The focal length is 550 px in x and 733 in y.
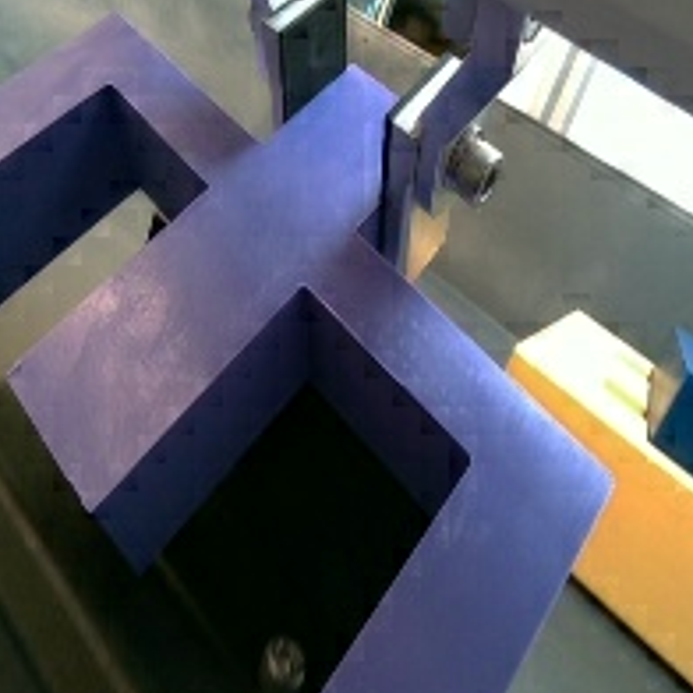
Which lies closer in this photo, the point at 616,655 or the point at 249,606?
the point at 249,606

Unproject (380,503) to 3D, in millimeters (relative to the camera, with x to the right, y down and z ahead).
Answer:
(8, 30, 141)

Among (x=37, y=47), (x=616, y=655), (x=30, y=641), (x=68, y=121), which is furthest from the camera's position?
(x=37, y=47)

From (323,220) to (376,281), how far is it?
0.66 inches

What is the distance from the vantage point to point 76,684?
0.07 m

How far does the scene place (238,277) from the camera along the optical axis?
114mm

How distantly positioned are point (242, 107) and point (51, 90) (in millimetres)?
323

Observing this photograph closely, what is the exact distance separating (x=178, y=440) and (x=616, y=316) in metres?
0.48

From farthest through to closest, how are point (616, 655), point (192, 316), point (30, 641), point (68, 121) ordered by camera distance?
point (616, 655), point (68, 121), point (192, 316), point (30, 641)

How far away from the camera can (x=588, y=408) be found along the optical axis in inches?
9.16

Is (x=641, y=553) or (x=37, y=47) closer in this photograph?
(x=641, y=553)

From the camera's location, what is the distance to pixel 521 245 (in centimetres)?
52.9

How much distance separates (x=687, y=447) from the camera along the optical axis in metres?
0.23

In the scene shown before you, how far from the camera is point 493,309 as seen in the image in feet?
1.78

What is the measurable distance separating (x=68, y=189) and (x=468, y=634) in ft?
0.42

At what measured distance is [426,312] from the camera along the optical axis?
0.11m

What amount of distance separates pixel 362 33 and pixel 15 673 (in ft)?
1.92

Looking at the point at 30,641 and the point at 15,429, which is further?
the point at 15,429

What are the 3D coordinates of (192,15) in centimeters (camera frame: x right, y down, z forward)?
(-11.8, -19.0, 41.0)

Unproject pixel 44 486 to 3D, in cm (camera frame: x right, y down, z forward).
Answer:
(-7.4, 2.6, 13.3)

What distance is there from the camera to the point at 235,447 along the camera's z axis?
120 millimetres

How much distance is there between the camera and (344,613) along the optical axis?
145 mm

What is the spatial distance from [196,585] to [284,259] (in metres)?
0.07
